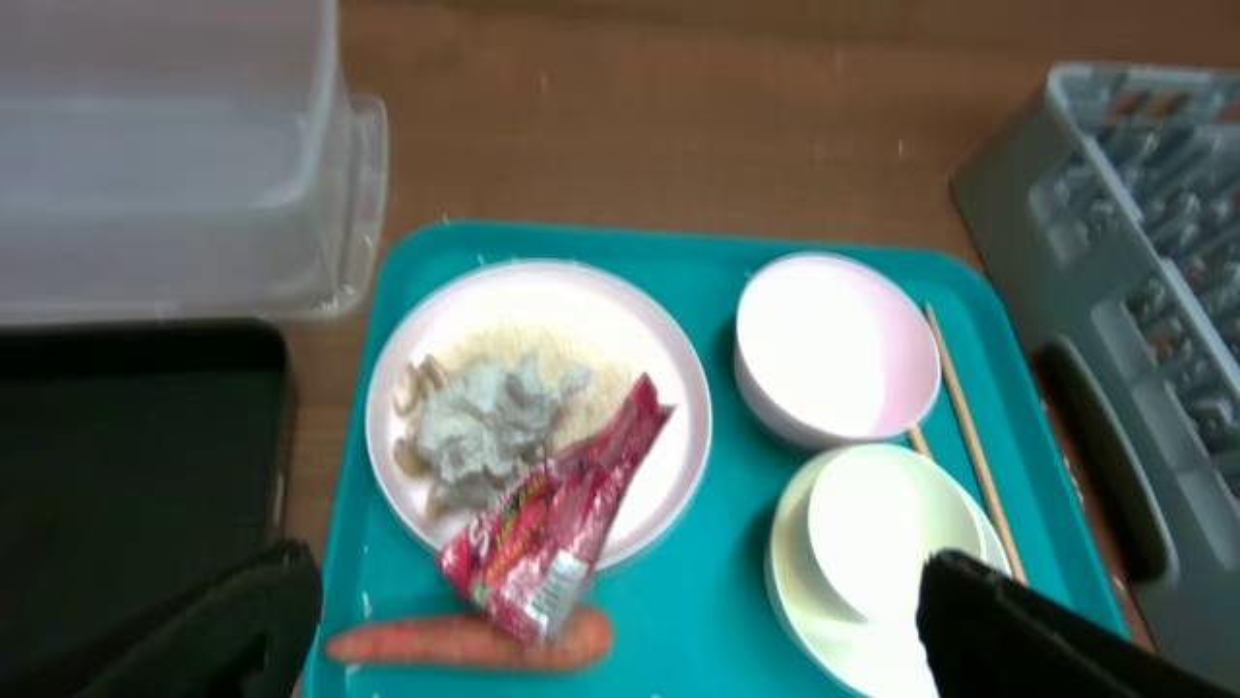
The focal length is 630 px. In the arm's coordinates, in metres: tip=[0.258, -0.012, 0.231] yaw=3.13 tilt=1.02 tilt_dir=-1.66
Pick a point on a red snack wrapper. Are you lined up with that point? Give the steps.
Red snack wrapper: pixel (518, 561)
Going straight down, the gripper lands at: (551, 686)
Gap right in the image ≈ -0.020 m
Gap up in the image ≈ 0.048 m
Image right, in the arm's axes = (cos(yaw), sin(yaw)) = (cos(3.13), sin(3.13)) = (-1.000, 0.012)
Image up, in the arm's axes = (-sin(yaw), cos(yaw)) = (-0.012, -1.000)
Move = gap right × image right + gap up × image up = -0.020 × (-1.000, 0.012) + 0.048 × (-0.012, -1.000) = (0.019, -0.048) m
Target = tip + move = (0.258, -0.012) + (0.019, -0.048) = (0.277, -0.060) m
Distance to move = √(0.019² + (-0.048)²) = 0.052 m
Lined up (within 0.02 m)? 0.052 ≥ 0.02, so no
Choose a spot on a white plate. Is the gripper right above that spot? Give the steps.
White plate: pixel (566, 297)
Going straight down, the gripper lands at: (551, 686)
Gap right in the image ≈ -0.006 m, after correcting for the viewing angle (in raw pixels, the point is right of the landing spot)
Gap up in the image ≈ 0.209 m
Image right, in the arm's axes = (cos(yaw), sin(yaw)) = (cos(3.13), sin(3.13)) = (-1.000, 0.012)
Image up, in the arm's axes = (-sin(yaw), cos(yaw)) = (-0.012, -1.000)
Move = gap right × image right + gap up × image up = -0.006 × (-1.000, 0.012) + 0.209 × (-0.012, -1.000) = (0.003, -0.209) m
Target = tip + move = (0.258, -0.012) + (0.003, -0.209) = (0.261, -0.221) m
Distance to move = √(0.003² + (-0.209)²) = 0.209 m
Lined up (within 0.02 m)? 0.209 ≥ 0.02, so no
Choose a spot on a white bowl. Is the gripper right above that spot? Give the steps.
White bowl: pixel (888, 514)
Going straight down, the gripper lands at: (551, 686)
Gap right in the image ≈ 0.134 m
Gap up in the image ≈ 0.062 m
Image right, in the arm's axes = (cos(yaw), sin(yaw)) = (cos(3.13), sin(3.13)) = (-1.000, 0.012)
Image up, in the arm's axes = (-sin(yaw), cos(yaw)) = (-0.012, -1.000)
Move = gap right × image right + gap up × image up = 0.134 × (-1.000, 0.012) + 0.062 × (-0.012, -1.000) = (-0.135, -0.060) m
Target = tip + move = (0.258, -0.012) + (-0.135, -0.060) = (0.123, -0.072) m
Distance to move = √((-0.135)² + (-0.060)²) = 0.148 m
Lined up (within 0.02 m)? 0.148 ≥ 0.02, so no
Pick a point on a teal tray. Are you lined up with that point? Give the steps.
Teal tray: pixel (704, 646)
Going straight down, the gripper lands at: (551, 686)
Gap right in the image ≈ 0.075 m
Gap up in the image ≈ 0.019 m
Image right, in the arm's axes = (cos(yaw), sin(yaw)) = (cos(3.13), sin(3.13)) = (-1.000, 0.012)
Image up, in the arm's axes = (-sin(yaw), cos(yaw)) = (-0.012, -1.000)
Move = gap right × image right + gap up × image up = 0.075 × (-1.000, 0.012) + 0.019 × (-0.012, -1.000) = (-0.075, -0.018) m
Target = tip + move = (0.258, -0.012) + (-0.075, -0.018) = (0.183, -0.030) m
Distance to move = √((-0.075)² + (-0.018)²) = 0.077 m
Lined up (within 0.02 m)? 0.077 ≥ 0.02, so no
